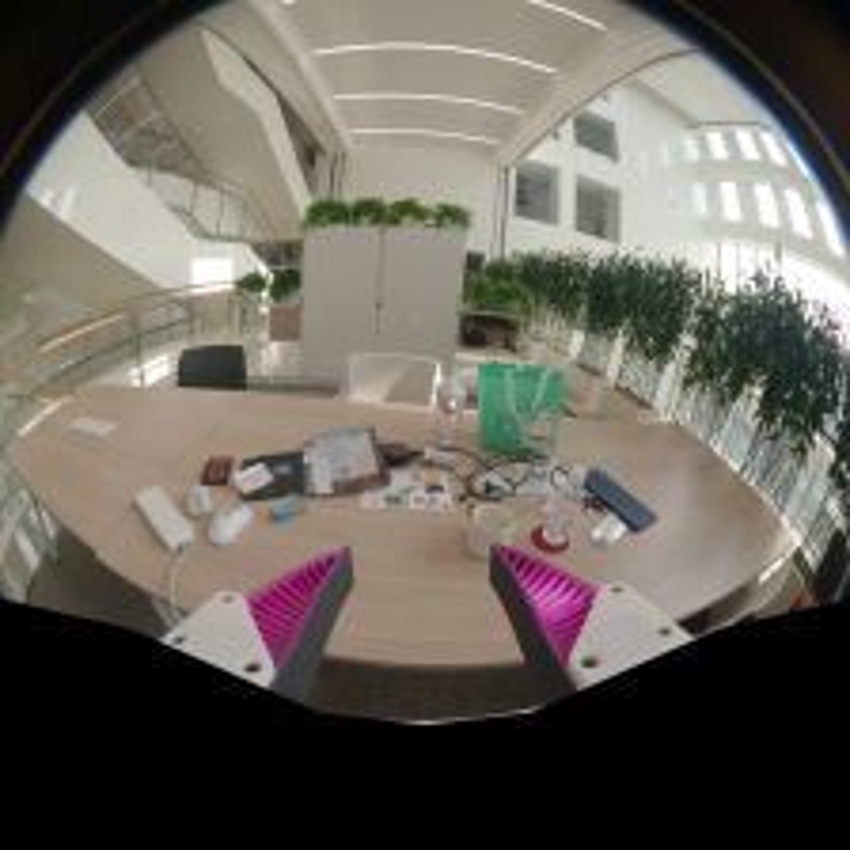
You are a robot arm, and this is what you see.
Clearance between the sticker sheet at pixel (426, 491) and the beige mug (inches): 1.8
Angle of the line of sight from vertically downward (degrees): 65
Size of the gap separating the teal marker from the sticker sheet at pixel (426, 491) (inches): 5.0
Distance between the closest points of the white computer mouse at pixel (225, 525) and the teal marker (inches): 1.7
